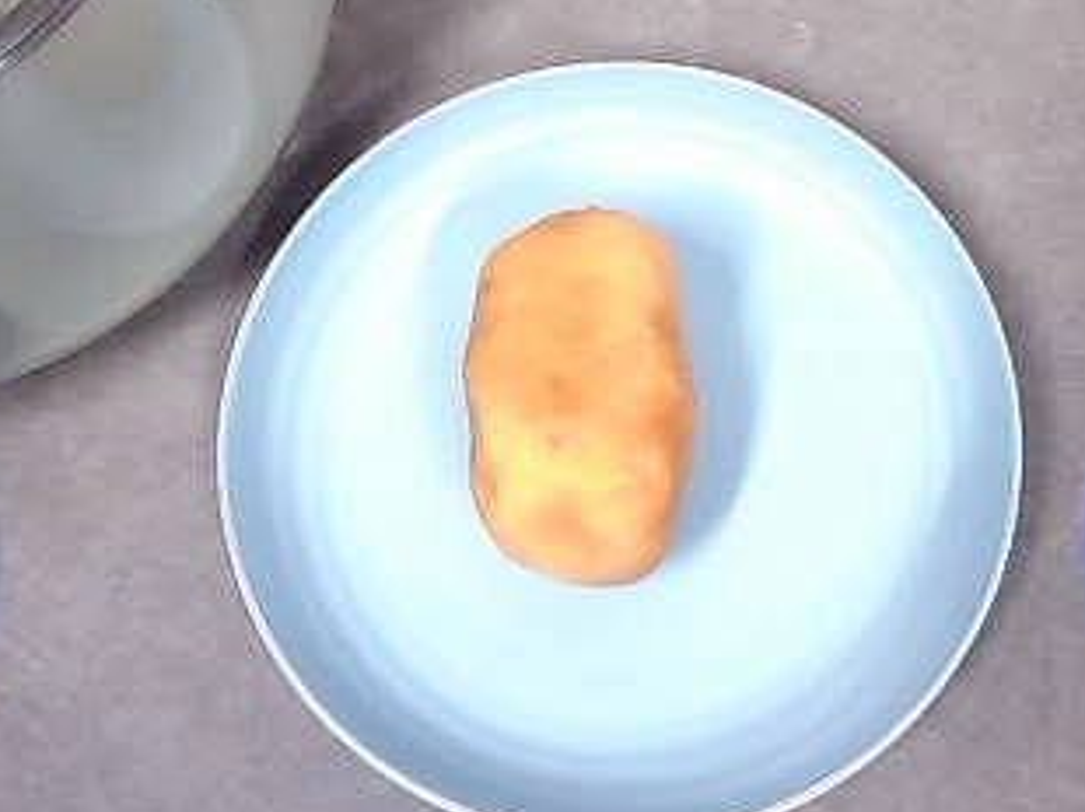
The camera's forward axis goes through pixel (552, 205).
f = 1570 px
[request] Tell me the coordinates of the potato in the camera's frame of reference, where the axes are x forward, y left, z up, in metres.
[reply] (0.368, -0.005, -0.038)
